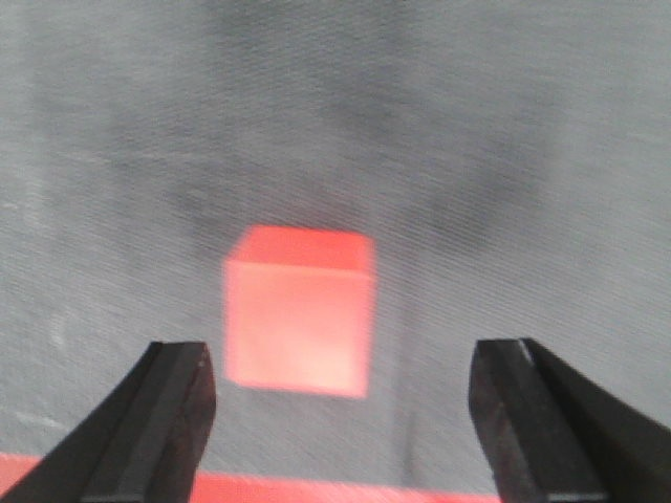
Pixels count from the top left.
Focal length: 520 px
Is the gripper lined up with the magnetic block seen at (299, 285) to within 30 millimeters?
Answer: Yes
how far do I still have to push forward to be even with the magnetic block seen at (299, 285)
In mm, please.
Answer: 14
